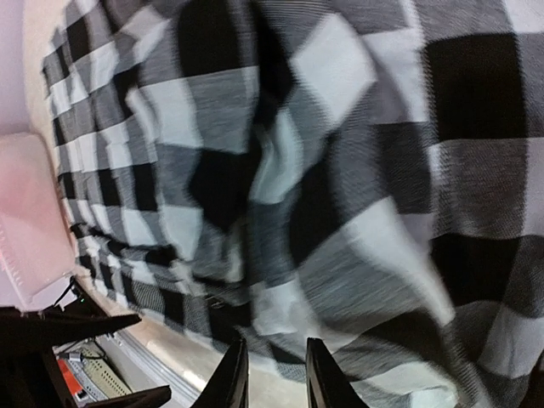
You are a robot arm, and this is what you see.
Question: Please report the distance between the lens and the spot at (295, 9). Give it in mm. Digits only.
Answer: 100

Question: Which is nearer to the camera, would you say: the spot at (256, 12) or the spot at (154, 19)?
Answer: spot at (256, 12)

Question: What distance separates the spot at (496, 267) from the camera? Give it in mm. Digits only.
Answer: 97

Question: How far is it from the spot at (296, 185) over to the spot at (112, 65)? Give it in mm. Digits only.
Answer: 196

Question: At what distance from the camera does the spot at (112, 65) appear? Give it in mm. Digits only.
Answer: 204

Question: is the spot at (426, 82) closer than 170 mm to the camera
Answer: yes

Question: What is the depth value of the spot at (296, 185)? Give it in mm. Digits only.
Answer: 137

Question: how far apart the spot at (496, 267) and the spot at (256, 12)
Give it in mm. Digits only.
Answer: 150

